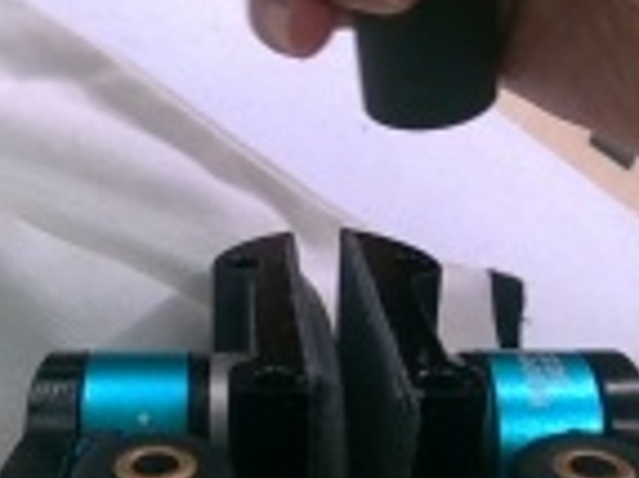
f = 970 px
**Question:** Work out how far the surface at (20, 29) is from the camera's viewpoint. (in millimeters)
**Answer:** 268 mm.

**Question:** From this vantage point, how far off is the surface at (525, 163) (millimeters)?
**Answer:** 347 mm.

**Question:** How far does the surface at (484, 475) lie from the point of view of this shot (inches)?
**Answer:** 3.5 in.

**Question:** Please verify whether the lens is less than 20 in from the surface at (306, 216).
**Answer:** Yes.

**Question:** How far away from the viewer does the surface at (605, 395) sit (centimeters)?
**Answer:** 9.1 cm.

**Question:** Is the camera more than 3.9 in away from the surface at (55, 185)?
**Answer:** Yes.

